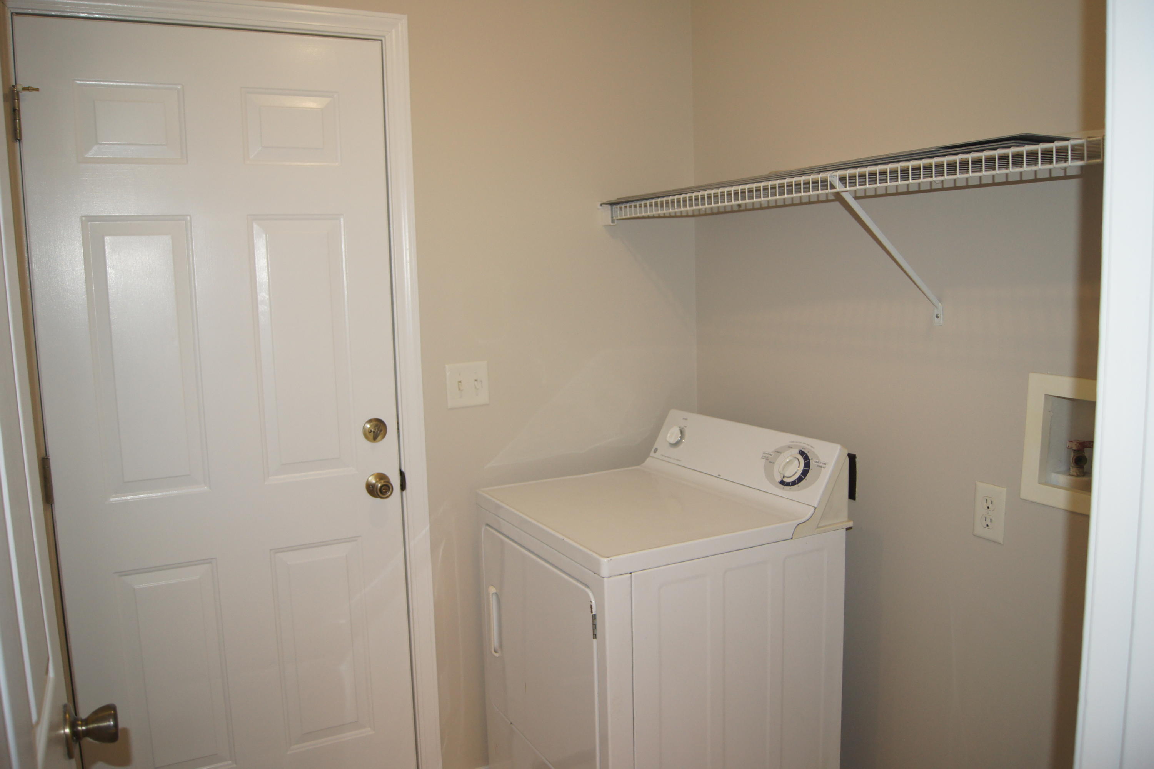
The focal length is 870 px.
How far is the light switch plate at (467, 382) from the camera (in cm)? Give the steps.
Edge pixels: (467, 362), (467, 406)
Physical span ≈ 11.5 cm
Span in pixels = 406 - 362 = 44 px
Depth = focal length · physical span / span in pixels = 870 · 11.5 / 44 = 227.4 cm
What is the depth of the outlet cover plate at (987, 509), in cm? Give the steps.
Edge pixels: (991, 484), (988, 539)
Physical span ≈ 10.9 cm
Span in pixels = √((991 - 988)² + (539 - 484)²) = 55 px
Depth = focal length · physical span / span in pixels = 870 · 10.9 / 55 = 172.4 cm
